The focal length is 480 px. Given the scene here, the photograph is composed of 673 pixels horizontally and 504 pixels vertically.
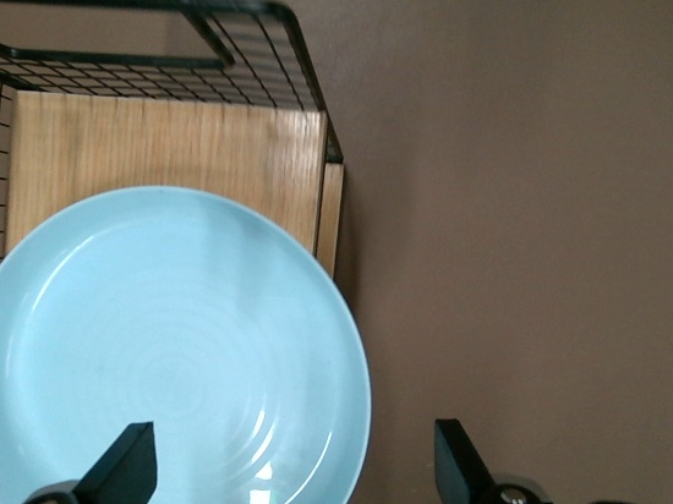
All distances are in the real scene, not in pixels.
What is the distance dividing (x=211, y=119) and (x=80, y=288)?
0.10m

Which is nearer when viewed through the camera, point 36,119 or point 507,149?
point 36,119

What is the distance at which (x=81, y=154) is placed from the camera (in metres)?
0.22

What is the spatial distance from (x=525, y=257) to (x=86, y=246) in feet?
0.99

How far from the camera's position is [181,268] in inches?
7.96

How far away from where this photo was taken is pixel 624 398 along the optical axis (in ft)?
1.20

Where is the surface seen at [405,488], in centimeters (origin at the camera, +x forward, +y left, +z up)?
(37.9, -5.6, -19.1)

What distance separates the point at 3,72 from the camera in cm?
20.6

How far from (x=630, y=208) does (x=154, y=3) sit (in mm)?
358

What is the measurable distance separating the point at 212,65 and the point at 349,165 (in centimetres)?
20.0

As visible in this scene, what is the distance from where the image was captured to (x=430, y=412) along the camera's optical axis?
373 millimetres

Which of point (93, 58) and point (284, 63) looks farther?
point (284, 63)

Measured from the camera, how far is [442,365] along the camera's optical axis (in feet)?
1.22

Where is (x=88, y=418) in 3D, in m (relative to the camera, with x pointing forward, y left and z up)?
(0.207, 0.111, -0.075)

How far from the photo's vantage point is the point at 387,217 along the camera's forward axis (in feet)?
1.22

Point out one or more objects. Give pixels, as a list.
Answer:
- black wire basket (244,53)

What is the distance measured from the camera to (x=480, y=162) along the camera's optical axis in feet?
1.20
